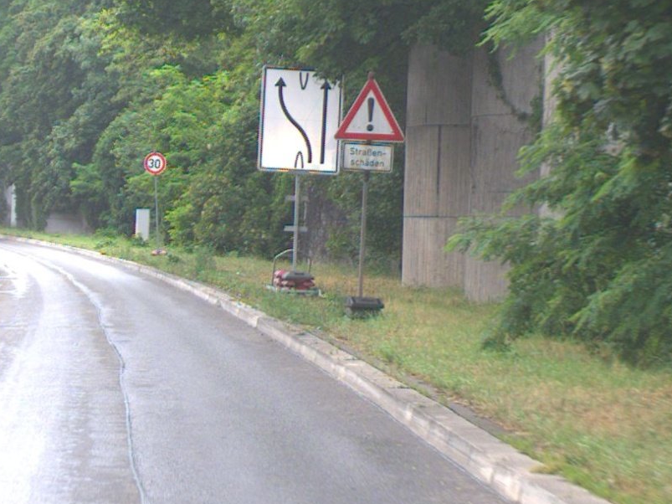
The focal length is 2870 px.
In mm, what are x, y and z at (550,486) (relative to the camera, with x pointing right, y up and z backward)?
(1061, -1150, -14283)

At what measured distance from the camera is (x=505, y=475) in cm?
1583

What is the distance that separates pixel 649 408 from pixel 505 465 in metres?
2.21

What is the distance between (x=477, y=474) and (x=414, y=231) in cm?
3733

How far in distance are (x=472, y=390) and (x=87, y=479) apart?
5940 millimetres

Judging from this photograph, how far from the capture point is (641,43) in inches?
727

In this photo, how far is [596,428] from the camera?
55.5 feet

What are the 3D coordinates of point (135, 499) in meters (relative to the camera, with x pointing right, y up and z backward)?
(-1.02, -1.24, -14.51)

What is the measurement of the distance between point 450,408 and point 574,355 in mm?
5267

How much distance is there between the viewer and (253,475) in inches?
623

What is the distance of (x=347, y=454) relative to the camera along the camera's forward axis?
1714 centimetres

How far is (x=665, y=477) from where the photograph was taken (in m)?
13.6

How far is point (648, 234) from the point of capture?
81.7 ft

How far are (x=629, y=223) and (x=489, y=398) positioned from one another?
17.0 ft

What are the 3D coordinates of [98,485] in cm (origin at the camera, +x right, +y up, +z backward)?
(-126, -123, -1516)

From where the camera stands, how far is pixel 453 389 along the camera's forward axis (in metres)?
20.9

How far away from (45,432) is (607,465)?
4.94 metres

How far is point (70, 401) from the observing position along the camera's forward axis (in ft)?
70.2
